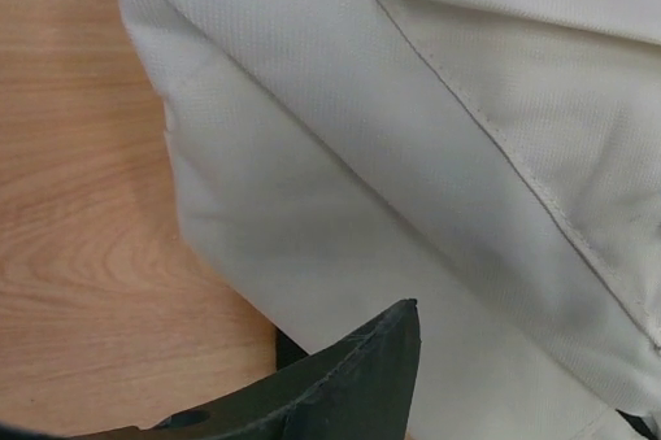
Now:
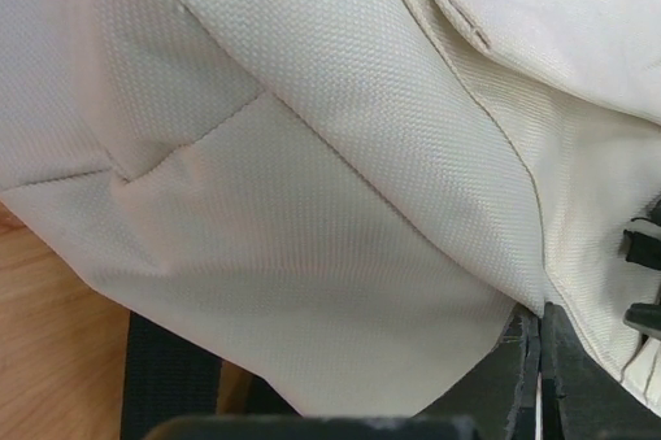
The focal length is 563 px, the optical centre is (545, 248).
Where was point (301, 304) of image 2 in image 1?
[394, 10]
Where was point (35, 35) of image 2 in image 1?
out of view
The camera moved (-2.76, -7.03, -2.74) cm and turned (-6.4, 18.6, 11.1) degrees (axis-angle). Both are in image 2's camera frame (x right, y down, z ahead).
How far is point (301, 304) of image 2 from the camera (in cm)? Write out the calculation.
Same point in image 1: (394, 10)
Lens distortion: small
Without the rotation = (394, 10) rotated by (6.4, -18.6, -11.1) degrees = (89, -58)
Parallax in y = -58 - 304 = -362 px
Pixels from centre = -58 - 248 = -306 px
Depth = (focal length * move down - pixels from centre * move ahead) / parallax = (563 * (-7.03) - (-306) * (-2.74)) / (-362) = (-3957.89 - 838.44) / (-362) = -4796.33 / (-362) = 13.2 cm
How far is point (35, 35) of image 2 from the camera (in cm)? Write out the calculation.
Same point in image 1: out of view, so can't triangulate
Estimated depth: about 12.7 cm
